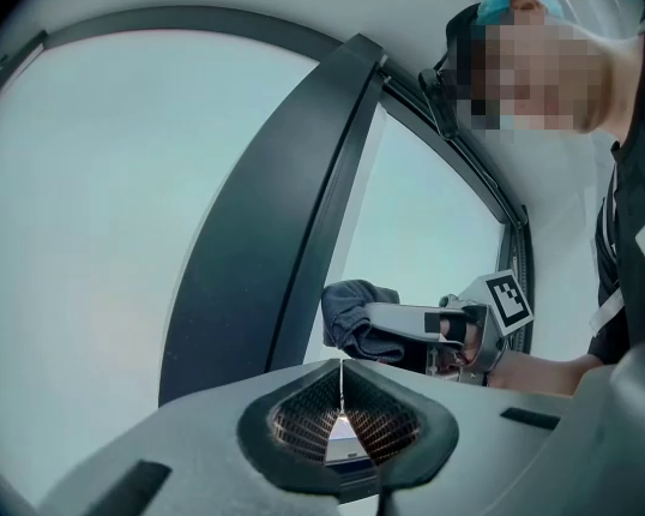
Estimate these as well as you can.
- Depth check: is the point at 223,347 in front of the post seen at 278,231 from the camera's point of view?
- yes
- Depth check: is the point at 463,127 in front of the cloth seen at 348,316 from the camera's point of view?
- no
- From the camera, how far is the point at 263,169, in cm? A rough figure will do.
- about 15 centimeters
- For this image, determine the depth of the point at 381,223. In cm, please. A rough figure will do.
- about 41 centimeters
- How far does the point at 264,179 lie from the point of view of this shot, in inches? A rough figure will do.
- about 6 inches
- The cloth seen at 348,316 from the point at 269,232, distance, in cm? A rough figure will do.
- about 10 centimeters
